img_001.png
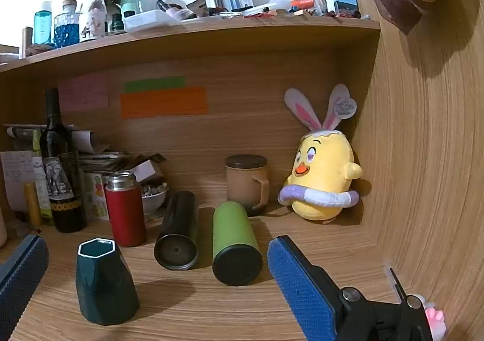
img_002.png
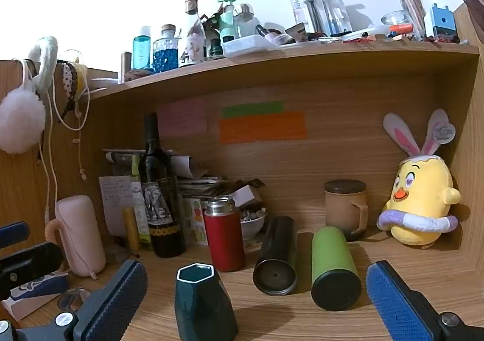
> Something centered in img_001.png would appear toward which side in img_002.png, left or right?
Right
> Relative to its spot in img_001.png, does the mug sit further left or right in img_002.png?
Right
